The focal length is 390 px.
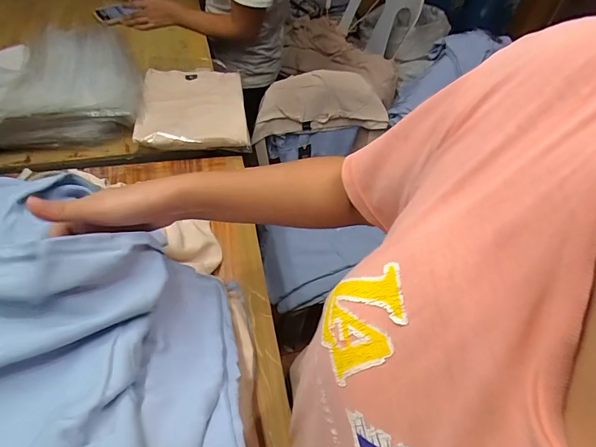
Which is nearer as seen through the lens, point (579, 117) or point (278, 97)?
point (579, 117)

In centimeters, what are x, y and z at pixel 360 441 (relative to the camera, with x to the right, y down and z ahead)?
(3.4, 11.9, 21.4)

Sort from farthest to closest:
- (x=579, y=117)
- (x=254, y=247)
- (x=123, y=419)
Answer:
(x=254, y=247) > (x=123, y=419) > (x=579, y=117)

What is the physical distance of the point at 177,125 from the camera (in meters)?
0.74

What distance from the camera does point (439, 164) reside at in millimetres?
246

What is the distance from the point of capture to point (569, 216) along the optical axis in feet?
0.54

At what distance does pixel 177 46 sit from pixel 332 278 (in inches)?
29.05

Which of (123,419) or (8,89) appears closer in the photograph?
(123,419)

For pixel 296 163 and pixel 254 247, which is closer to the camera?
pixel 296 163

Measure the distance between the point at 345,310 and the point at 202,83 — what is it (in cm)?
74.5

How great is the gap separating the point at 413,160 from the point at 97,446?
12.13 inches

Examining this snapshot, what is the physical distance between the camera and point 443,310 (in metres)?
0.20

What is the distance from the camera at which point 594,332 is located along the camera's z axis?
14.7cm

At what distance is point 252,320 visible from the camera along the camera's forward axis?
556mm

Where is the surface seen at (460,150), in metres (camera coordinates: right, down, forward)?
(0.096, -0.043, 0.231)

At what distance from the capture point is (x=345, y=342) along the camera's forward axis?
235mm

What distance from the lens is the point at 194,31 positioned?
3.380ft

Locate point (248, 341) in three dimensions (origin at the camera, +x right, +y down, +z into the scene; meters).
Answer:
(-0.065, 0.154, 0.512)

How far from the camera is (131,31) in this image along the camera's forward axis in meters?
0.98

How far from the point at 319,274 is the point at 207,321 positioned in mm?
704

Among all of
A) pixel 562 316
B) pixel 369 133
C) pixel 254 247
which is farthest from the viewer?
pixel 369 133

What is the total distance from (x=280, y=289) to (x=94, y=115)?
643mm

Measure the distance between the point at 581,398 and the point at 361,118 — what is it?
1154 millimetres
